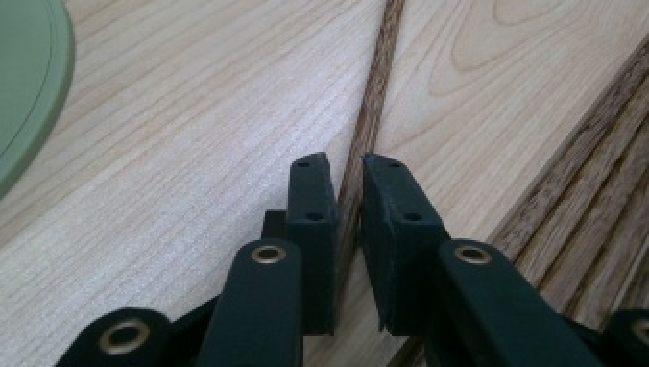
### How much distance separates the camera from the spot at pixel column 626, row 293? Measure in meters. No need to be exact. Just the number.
0.11

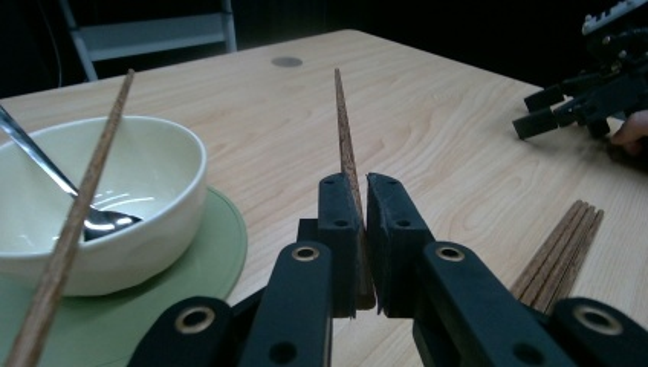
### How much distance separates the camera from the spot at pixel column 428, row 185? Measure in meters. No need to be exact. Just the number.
0.30

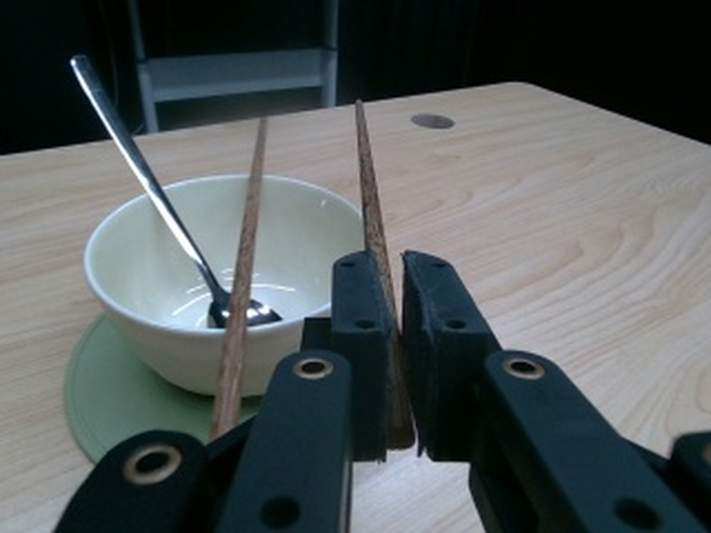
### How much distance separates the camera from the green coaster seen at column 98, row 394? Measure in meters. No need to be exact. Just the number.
0.21

